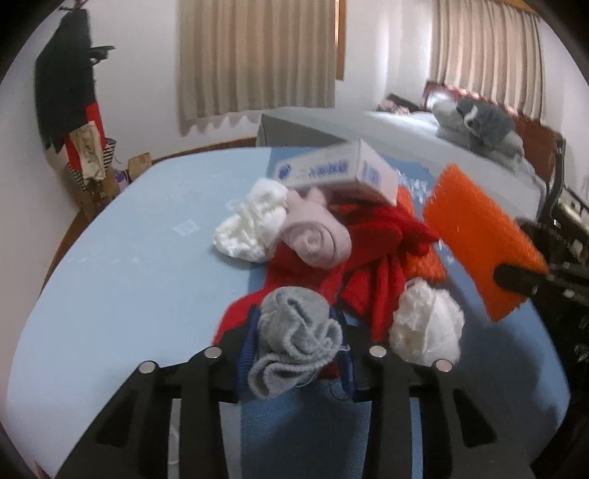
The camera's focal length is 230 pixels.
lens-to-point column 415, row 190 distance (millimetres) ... 314
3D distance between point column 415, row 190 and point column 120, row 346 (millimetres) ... 411
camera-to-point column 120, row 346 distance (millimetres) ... 116
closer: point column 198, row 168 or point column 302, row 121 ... point column 198, row 168
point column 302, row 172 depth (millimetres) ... 175
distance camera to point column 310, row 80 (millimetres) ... 1731
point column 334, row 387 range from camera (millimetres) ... 111
